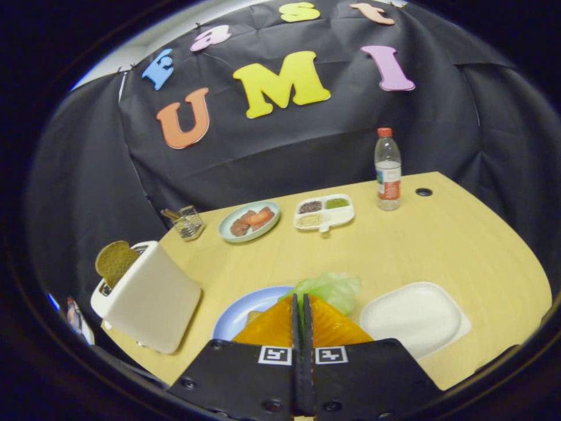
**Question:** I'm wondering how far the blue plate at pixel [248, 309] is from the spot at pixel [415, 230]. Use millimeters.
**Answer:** 389 mm.

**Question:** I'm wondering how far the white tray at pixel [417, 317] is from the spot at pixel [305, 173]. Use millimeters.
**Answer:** 713 mm.

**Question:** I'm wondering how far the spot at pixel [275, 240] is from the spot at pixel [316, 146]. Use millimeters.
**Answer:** 478 mm.

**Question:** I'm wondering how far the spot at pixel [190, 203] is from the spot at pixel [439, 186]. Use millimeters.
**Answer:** 1115 mm.

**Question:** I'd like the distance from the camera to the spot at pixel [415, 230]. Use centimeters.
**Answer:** 33.9 cm.

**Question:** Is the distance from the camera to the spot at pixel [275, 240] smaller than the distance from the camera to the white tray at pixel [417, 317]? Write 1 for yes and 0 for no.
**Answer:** 0

